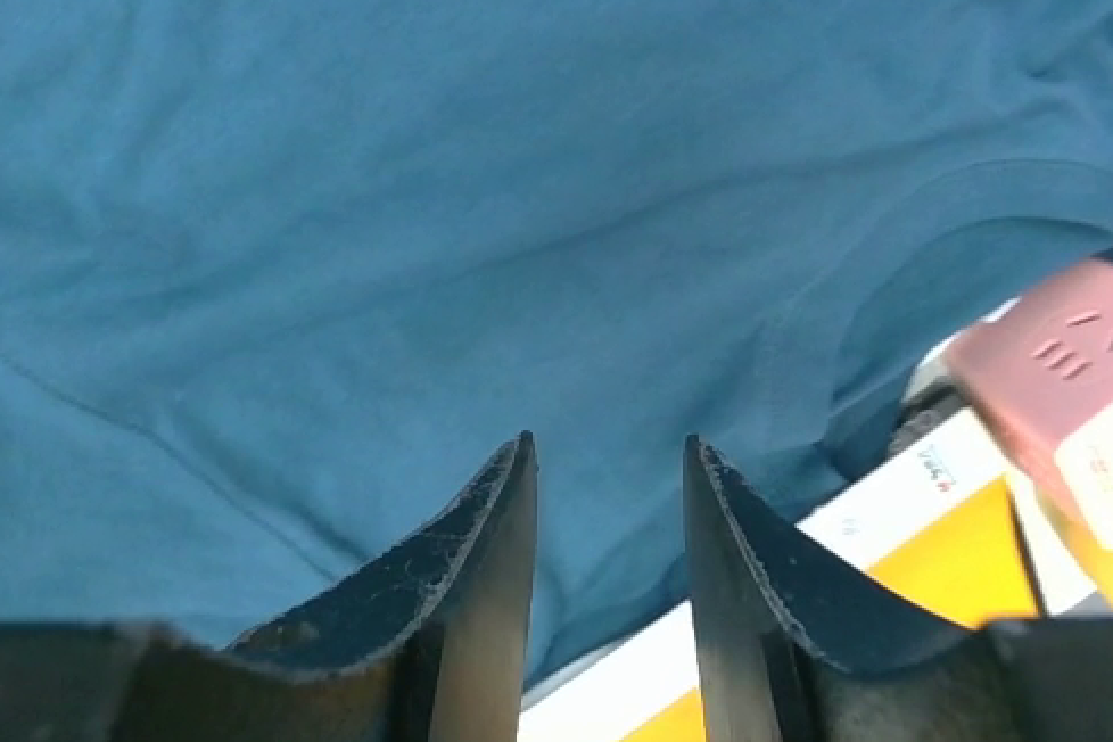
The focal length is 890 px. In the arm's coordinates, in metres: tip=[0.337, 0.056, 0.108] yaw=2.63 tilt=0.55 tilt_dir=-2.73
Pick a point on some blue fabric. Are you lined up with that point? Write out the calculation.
Blue fabric: at (353, 139)
Where the gripper would land: (483, 278)
Gap right in the picture ≈ -0.028 m
Gap up in the picture ≈ 0.038 m
Picture right, in the arm's axes = (cos(yaw), sin(yaw)) = (cos(2.63), sin(2.63)) = (-0.872, 0.490)
Picture up, in the arm's axes = (-sin(yaw), cos(yaw)) = (-0.490, -0.872)
Move = gap right · picture right + gap up · picture up = -0.028 · (-0.872, 0.490) + 0.038 · (-0.490, -0.872) = (0.006, -0.047) m
New position = tip + move = (0.337, 0.056) + (0.006, -0.047) = (0.343, 0.009) m
Distance to move = √(0.006² + (-0.047)²) = 0.047 m
Lined up (within 0.02 m)? 0.047 ≥ 0.02, so no
